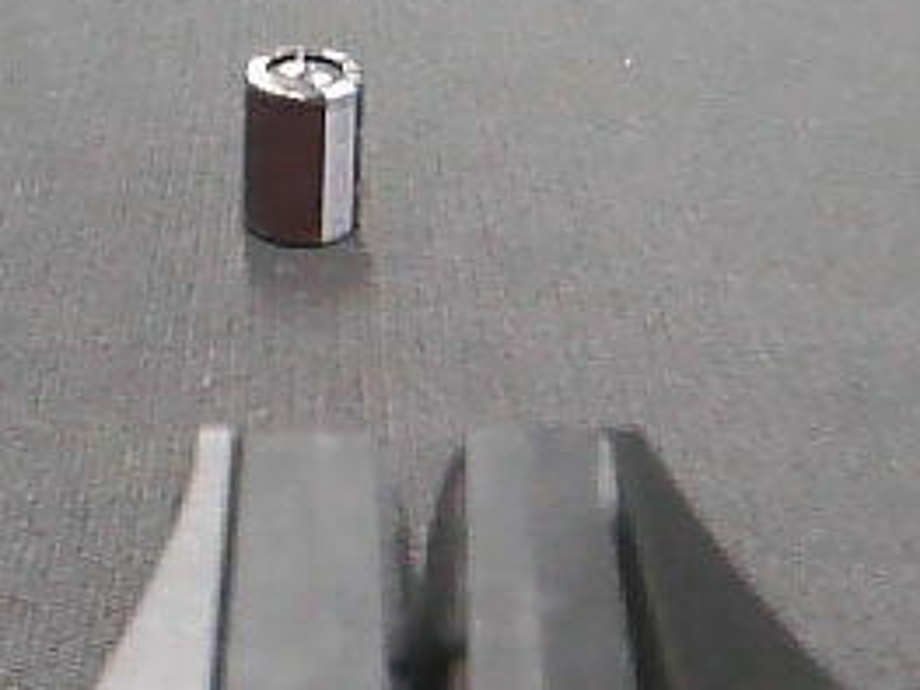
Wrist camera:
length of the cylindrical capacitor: 1.9 in
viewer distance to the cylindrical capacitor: 16.4 in
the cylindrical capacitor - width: 1.1 in
